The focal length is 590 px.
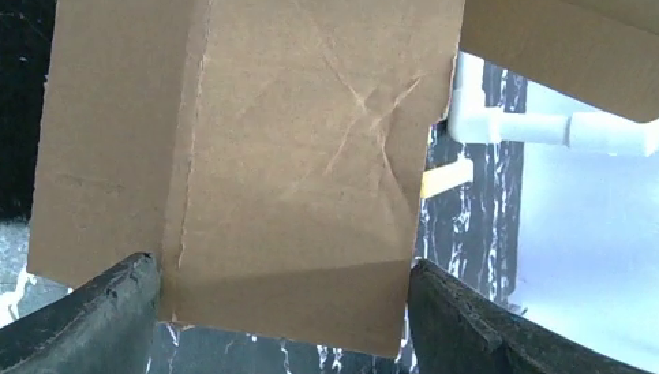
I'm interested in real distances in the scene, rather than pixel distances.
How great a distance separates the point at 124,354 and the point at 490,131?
0.491 metres

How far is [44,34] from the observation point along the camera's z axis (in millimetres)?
225

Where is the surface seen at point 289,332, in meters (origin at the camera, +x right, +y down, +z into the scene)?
(-0.010, 0.036, 0.144)

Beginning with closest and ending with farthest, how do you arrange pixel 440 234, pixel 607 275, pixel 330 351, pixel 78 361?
1. pixel 78 361
2. pixel 330 351
3. pixel 440 234
4. pixel 607 275

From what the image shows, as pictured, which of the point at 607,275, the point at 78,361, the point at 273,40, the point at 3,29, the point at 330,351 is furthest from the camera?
the point at 607,275

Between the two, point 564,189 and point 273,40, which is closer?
point 273,40

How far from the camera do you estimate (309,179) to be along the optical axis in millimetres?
143

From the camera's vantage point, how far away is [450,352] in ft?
0.360

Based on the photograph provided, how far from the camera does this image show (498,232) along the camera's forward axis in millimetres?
781

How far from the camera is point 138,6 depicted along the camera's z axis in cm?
14.7

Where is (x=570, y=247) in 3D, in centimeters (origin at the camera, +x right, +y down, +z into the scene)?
(34.4, 8.7, 86.4)

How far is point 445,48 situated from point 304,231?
0.055 m

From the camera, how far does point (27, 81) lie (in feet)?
0.724

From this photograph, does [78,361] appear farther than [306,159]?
No

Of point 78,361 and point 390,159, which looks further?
point 390,159

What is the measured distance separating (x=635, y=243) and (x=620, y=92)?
51.9 centimetres

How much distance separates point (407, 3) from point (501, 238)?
691 millimetres

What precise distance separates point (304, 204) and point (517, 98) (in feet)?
2.328

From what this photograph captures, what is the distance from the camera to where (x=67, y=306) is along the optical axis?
10.1 centimetres

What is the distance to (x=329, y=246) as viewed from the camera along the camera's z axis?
0.143m

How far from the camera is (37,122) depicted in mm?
226

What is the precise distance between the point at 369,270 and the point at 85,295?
66mm

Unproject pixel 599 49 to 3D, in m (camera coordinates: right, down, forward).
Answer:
(0.163, -0.083, 0.369)
